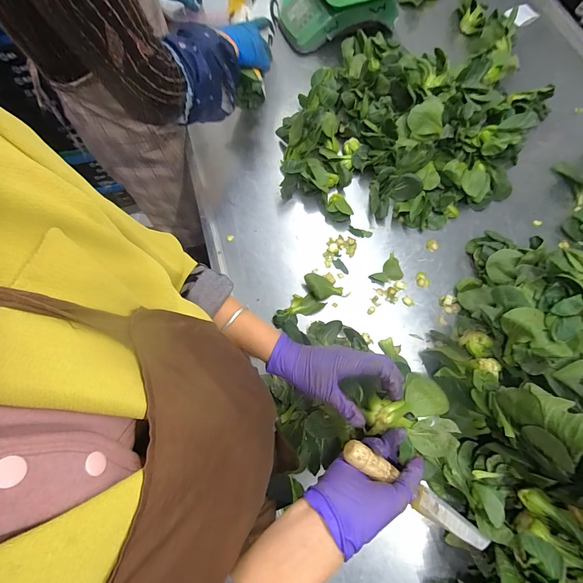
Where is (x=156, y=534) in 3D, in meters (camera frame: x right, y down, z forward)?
(-0.074, 0.133, 0.174)

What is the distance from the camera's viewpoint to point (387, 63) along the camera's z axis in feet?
2.419

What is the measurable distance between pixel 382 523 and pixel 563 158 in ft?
2.885

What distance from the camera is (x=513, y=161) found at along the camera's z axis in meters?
0.725

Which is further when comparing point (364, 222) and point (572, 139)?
point (572, 139)

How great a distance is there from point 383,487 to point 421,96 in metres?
0.745

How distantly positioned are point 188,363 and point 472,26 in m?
1.130

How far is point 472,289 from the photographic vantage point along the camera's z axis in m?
0.616

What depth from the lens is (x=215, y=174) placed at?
0.751 m

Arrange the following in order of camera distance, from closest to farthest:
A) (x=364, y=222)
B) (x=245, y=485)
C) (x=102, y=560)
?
(x=102, y=560) → (x=245, y=485) → (x=364, y=222)

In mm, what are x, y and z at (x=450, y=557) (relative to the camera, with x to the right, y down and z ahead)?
(242, 405, 481)

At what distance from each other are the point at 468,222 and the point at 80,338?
0.733m

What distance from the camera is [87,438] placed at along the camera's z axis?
0.561 ft

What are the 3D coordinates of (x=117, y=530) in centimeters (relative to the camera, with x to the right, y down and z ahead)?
(-8.4, 11.5, 15.2)

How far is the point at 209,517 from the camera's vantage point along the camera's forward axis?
22.0 cm

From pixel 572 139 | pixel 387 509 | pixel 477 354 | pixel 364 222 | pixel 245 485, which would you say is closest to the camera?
pixel 245 485

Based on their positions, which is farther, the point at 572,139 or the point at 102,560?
the point at 572,139

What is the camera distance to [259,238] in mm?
667

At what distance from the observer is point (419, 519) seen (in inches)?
19.68

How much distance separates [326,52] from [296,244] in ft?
1.844

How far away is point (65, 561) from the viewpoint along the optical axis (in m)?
0.134

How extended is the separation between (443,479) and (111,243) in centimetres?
54.9

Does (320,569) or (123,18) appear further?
(123,18)
